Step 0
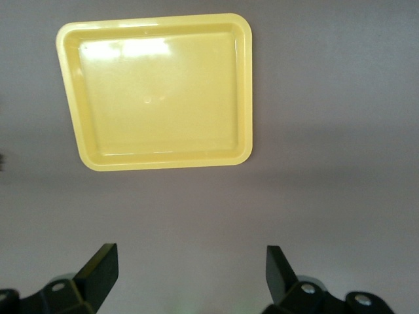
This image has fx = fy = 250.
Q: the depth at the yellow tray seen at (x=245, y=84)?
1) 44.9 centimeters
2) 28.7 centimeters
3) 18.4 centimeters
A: 1
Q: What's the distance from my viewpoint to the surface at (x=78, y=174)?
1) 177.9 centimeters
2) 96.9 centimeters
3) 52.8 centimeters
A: 3
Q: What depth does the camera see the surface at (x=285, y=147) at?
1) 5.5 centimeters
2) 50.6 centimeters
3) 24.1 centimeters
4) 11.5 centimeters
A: 2
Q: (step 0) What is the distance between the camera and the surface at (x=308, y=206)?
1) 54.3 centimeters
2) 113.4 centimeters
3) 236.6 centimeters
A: 1
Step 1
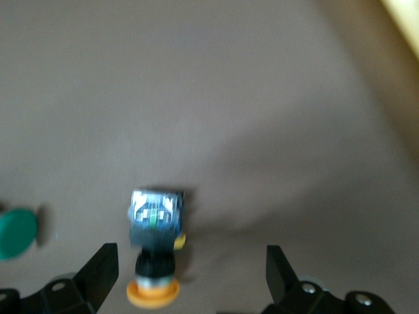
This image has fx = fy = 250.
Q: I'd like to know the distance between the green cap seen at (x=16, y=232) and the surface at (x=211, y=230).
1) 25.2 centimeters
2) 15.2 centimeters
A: 2
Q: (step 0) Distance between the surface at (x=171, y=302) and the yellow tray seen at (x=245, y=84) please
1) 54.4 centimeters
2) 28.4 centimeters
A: 1
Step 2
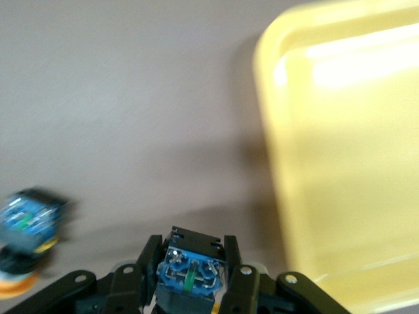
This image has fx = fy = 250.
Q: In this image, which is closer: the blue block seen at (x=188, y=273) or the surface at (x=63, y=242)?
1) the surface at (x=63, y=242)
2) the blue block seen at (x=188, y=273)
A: 2
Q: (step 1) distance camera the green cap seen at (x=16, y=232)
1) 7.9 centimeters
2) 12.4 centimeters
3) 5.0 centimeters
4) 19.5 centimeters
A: 4
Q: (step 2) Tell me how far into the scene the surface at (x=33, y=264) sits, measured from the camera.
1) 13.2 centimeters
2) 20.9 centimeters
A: 2
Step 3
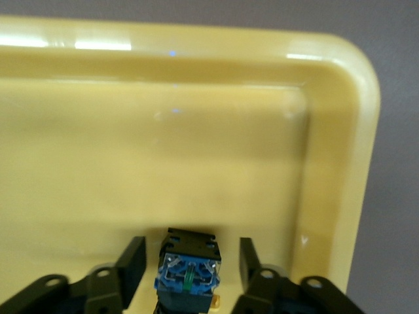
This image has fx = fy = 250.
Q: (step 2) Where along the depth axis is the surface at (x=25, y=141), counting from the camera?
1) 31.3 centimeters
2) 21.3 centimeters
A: 2
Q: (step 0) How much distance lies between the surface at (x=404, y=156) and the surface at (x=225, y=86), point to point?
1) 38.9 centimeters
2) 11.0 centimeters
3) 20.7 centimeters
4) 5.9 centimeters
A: 1
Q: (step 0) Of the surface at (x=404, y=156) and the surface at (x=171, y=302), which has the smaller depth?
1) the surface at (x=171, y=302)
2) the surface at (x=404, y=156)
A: 2
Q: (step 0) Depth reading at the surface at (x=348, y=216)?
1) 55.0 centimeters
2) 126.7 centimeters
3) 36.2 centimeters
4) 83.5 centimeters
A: 1
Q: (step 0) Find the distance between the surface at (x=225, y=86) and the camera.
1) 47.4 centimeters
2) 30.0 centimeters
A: 1
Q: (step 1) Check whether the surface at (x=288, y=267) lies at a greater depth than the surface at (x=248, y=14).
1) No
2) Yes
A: 1
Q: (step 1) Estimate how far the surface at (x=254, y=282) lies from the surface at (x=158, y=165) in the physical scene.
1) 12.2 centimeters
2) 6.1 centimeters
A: 1
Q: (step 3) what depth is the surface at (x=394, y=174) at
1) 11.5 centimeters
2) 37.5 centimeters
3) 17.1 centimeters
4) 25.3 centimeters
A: 3
